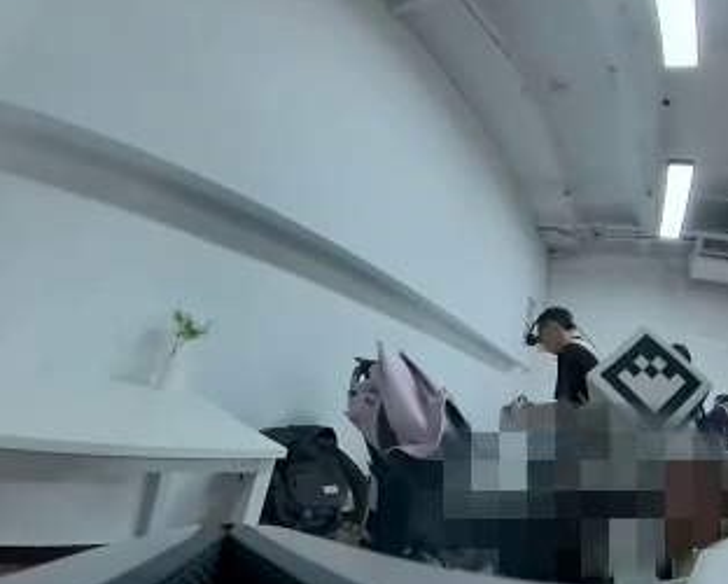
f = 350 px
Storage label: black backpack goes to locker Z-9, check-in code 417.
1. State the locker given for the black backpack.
The black backpack goes to locker Z-9.
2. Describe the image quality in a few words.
Soft and slightly blurry, with a pixelated patch.
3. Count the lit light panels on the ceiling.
There are two lit light panels on the ceiling.
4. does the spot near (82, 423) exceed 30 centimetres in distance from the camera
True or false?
true
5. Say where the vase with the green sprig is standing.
It is standing on the white table, near the wall.
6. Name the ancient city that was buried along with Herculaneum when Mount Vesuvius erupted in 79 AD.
The city was Pompeii.
